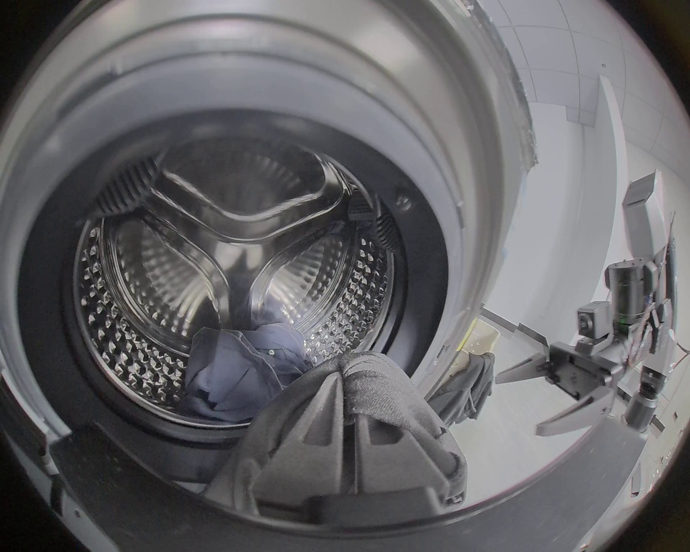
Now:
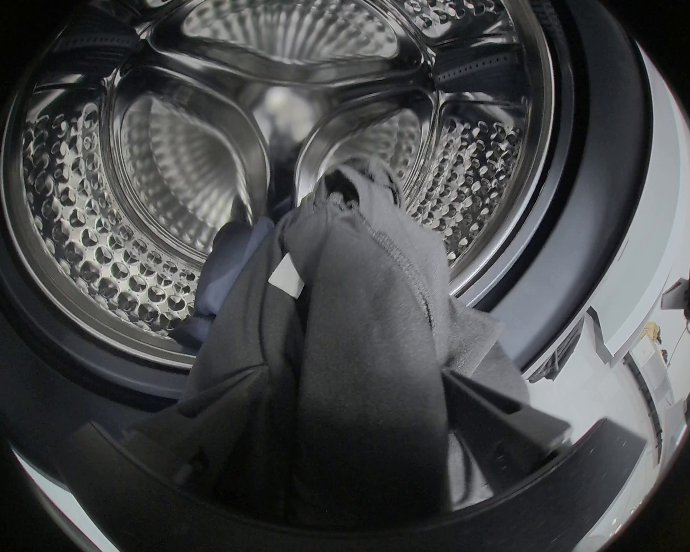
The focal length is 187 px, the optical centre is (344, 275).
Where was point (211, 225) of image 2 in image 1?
[189, 321]
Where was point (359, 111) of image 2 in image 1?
[293, 246]
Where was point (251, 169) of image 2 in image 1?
[219, 289]
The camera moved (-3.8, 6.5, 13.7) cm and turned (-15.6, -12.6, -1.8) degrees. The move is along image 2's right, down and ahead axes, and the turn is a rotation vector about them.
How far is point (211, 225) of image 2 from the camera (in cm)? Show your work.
Same point in image 1: (189, 321)
Lens distortion: too large to triangulate
Estimated depth ~ 23.6 cm
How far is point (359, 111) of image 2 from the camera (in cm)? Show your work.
Same point in image 1: (293, 246)
Lens distortion: too large to triangulate
Estimated depth ~ 19.7 cm
